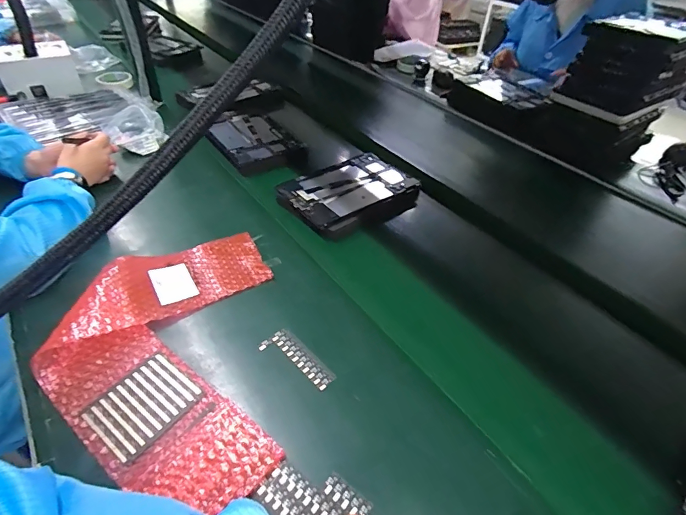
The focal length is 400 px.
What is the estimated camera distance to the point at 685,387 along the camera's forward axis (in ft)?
1.602

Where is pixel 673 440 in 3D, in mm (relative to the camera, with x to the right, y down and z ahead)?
(371, 205, 447)

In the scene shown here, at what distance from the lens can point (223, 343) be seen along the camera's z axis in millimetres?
496

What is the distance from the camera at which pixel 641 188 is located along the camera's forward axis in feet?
2.750

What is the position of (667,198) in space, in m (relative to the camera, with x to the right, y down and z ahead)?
(0.656, -0.118, 0.804)

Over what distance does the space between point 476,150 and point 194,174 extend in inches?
27.08

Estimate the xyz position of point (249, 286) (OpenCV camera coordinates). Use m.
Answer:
(-0.133, 0.041, 0.565)

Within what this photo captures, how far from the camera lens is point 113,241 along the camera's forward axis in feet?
2.087

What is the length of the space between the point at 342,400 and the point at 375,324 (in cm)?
10.9

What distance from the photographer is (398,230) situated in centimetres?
72.4

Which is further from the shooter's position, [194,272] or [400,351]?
[194,272]

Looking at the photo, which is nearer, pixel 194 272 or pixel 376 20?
pixel 194 272

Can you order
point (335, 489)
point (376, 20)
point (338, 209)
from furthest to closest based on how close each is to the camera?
point (376, 20), point (338, 209), point (335, 489)

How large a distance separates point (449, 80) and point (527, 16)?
38.6cm

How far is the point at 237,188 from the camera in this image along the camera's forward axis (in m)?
0.723

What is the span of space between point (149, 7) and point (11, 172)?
4.317 feet

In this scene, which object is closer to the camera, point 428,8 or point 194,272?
point 194,272

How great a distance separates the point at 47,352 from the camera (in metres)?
0.466

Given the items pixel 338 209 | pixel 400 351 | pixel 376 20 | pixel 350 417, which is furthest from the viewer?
pixel 376 20

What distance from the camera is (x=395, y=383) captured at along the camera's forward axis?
0.476 metres

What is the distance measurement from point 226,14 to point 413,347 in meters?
1.773

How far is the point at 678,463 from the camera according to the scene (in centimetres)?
42.4

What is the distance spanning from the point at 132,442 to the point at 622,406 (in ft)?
1.879
